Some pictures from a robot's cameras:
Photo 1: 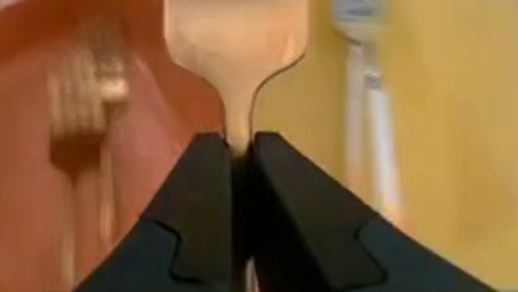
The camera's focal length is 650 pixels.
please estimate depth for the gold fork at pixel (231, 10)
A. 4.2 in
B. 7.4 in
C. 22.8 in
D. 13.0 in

A.

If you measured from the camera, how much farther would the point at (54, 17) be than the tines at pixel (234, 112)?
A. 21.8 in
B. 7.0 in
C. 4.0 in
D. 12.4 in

B.

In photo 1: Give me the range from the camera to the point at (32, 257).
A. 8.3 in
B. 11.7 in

B.

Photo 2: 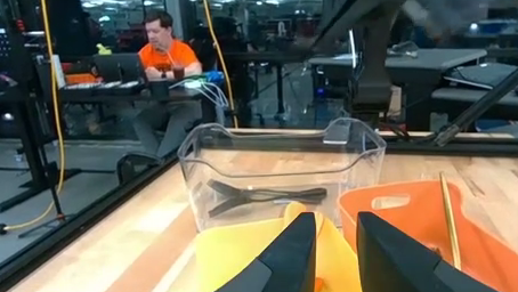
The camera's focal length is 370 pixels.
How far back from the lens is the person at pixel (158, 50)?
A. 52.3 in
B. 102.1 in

B.

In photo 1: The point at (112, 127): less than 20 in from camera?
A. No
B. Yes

B.

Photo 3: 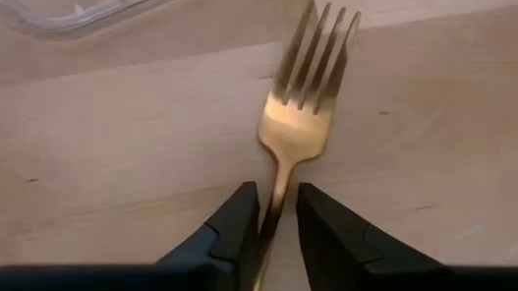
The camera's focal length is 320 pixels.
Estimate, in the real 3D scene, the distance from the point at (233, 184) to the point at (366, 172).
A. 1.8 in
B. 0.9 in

A.

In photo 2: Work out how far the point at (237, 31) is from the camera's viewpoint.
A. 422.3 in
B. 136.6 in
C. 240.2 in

B.

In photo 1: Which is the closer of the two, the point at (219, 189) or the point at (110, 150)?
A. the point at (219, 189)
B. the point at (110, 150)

A.

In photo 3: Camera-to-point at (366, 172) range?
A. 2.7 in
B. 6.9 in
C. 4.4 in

C.

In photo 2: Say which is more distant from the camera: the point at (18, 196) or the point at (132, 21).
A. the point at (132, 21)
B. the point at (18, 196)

A.

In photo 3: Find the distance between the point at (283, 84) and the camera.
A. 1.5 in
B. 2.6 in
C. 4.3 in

C.

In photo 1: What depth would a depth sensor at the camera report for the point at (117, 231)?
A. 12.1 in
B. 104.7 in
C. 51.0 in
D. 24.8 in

A.

